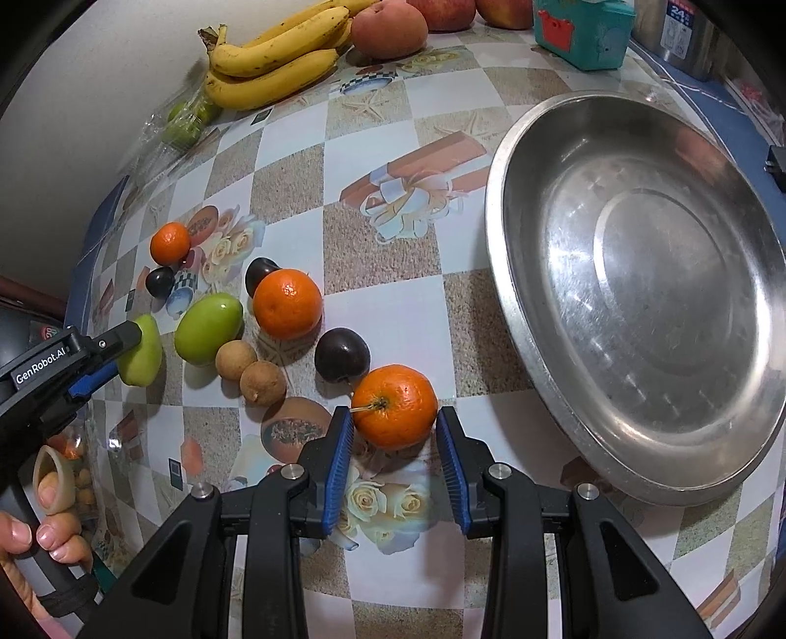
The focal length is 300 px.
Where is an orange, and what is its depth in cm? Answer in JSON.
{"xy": [394, 406], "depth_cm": 11.7}
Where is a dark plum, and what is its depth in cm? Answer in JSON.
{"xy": [342, 357], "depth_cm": 13.9}
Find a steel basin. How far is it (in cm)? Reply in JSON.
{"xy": [639, 295], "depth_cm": 11.7}
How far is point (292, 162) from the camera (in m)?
0.19
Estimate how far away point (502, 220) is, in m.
0.11
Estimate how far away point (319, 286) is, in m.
0.17
